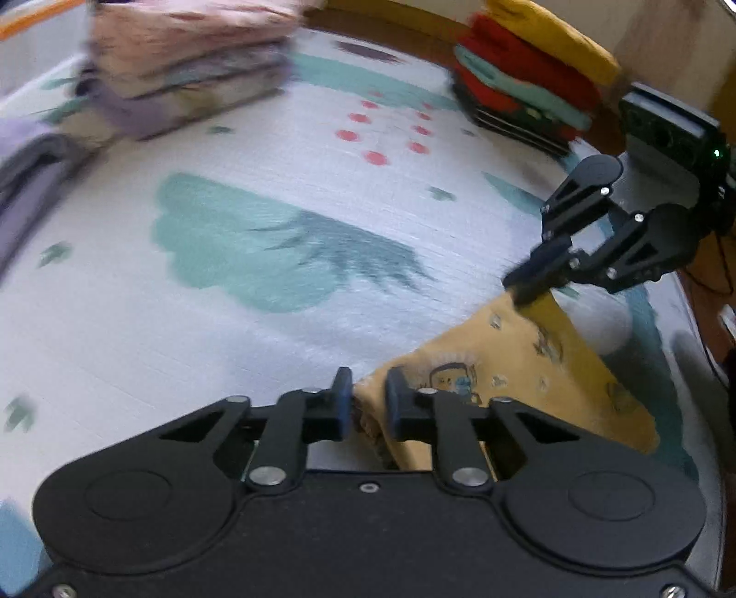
I want to know how far the yellow printed garment at column 529, row 363 is from the camera.

19.8 cm

How far into the scene is the point at column 138, row 375, counting from the camera?

14.0 cm

Where along the depth axis is the point at column 414, row 140, counting from the camera?

35.4 cm

Which one is more in the foreground, the point at column 288, row 89 or the play mat at column 230, row 322?

the play mat at column 230, row 322

If you stretched a string from the play mat at column 230, row 322 straight to the yellow printed garment at column 529, row 363, how long would it be?

17.8 cm

closer to camera: the point at column 185, row 270 or the point at column 174, row 95?

the point at column 185, row 270

